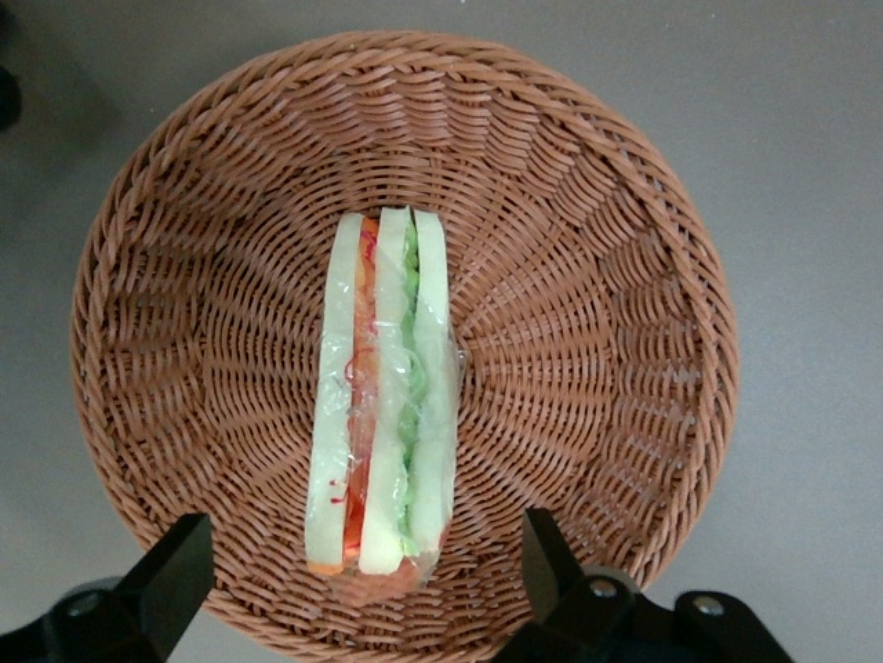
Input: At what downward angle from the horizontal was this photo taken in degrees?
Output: 79°.
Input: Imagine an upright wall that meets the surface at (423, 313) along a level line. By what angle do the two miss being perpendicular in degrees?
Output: 47°.
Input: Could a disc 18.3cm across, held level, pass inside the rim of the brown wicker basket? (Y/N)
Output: Y.
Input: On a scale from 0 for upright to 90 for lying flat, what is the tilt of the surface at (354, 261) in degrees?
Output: 43°.
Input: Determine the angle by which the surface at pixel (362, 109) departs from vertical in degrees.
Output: 26°.
